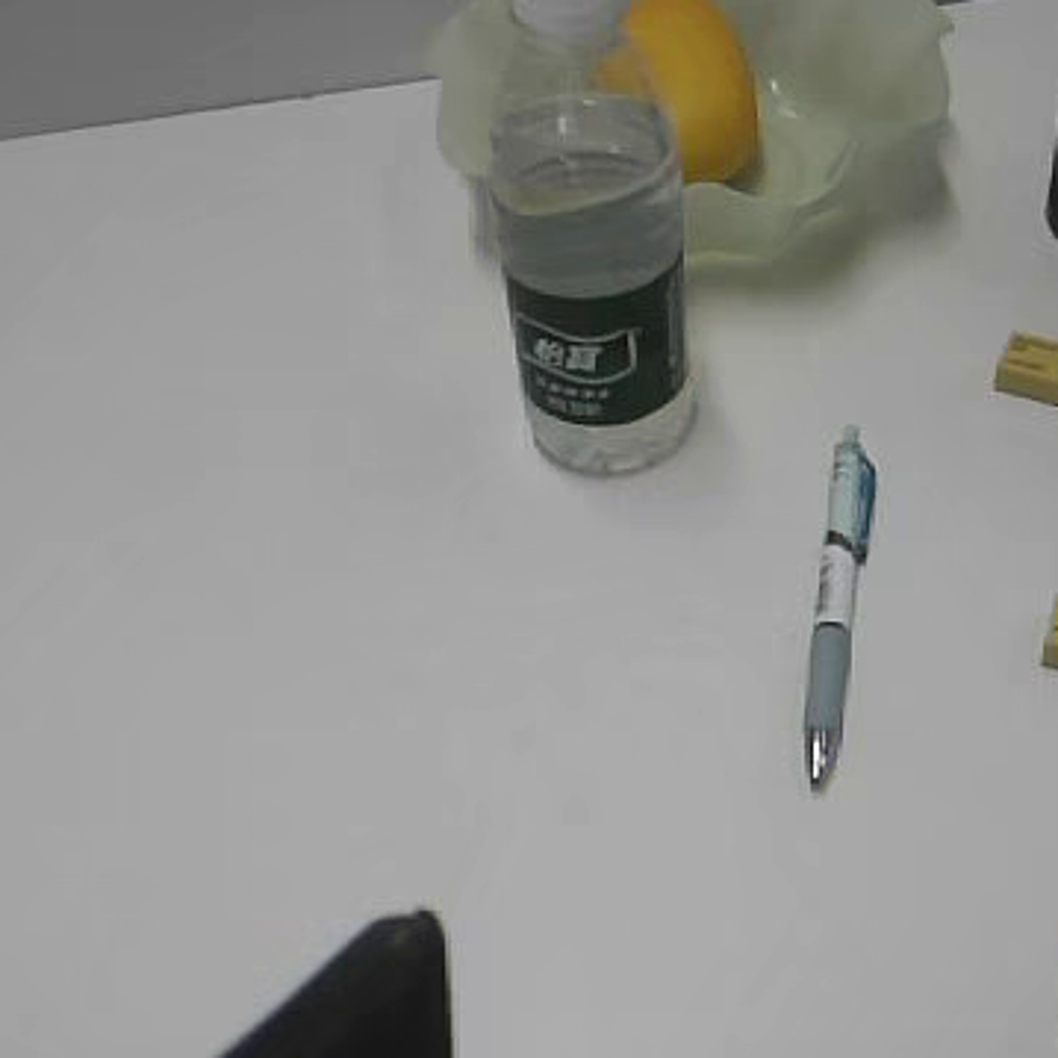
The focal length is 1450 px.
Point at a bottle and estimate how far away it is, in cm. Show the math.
Location: (584, 151)
Opposite edges: (497, 228), (683, 220)
Size in pixels = sqrt((683 - 497)^2 + (228 - 220)^2) = 186 px
Real size: about 5.6 cm
Depth = focal length * real size / size in pixels = 1450 * 5.6 / 186 = 43.7 cm
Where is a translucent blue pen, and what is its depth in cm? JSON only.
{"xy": [853, 475], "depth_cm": 48.9}
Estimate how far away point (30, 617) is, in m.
0.471
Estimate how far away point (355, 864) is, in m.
0.408
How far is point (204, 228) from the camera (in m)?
0.608
